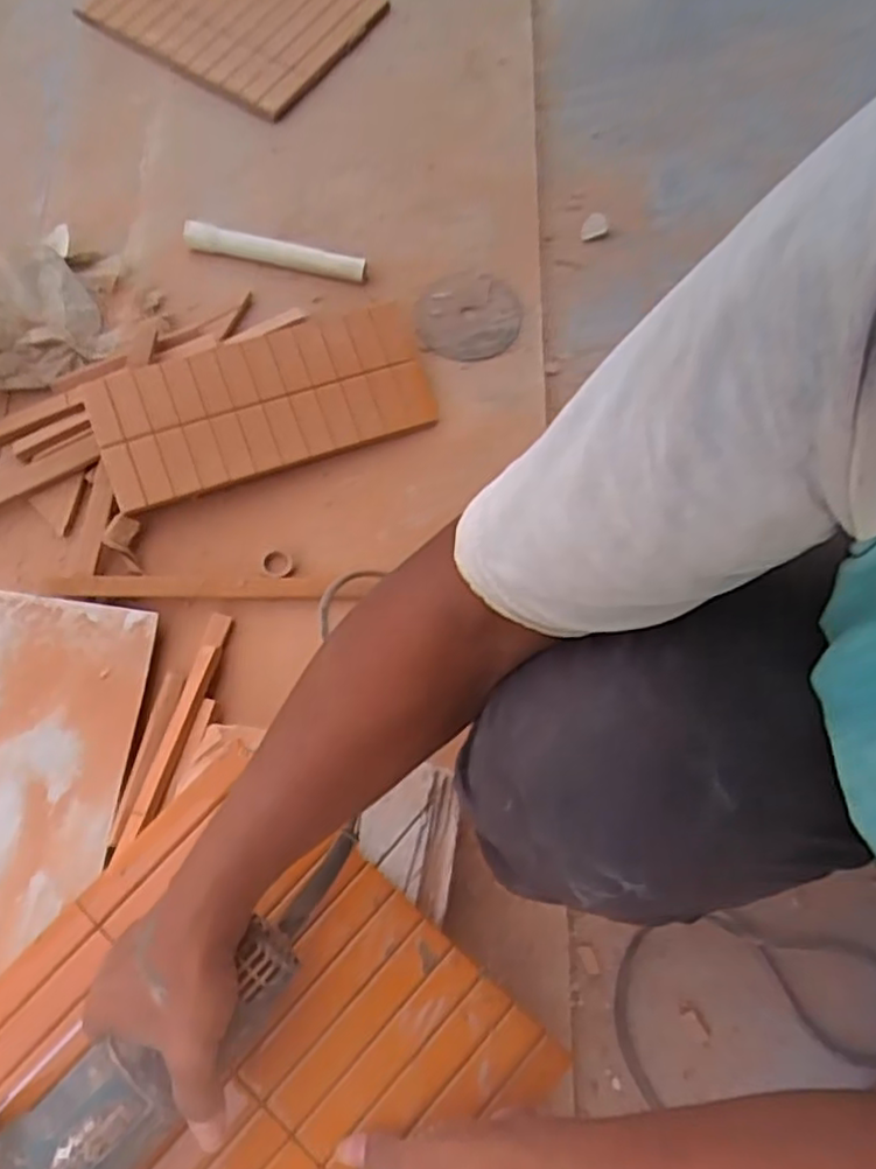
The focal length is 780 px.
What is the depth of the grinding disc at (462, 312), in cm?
76.7
